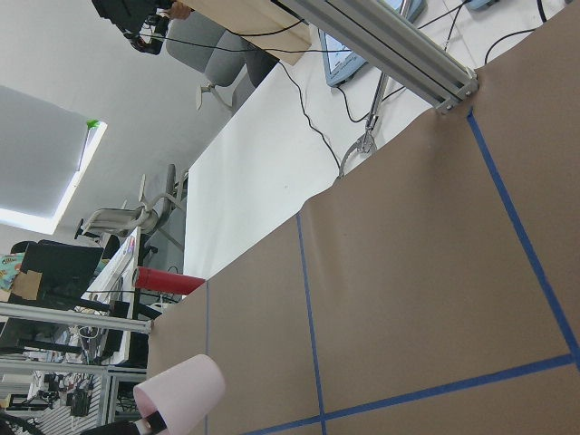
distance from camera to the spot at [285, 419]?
Looks like 75.4 cm.

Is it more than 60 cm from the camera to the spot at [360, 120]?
yes

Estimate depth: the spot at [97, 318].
Somewhere near 128.9 cm.

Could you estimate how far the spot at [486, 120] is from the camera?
Looks like 58.3 cm.

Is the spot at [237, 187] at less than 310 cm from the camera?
yes

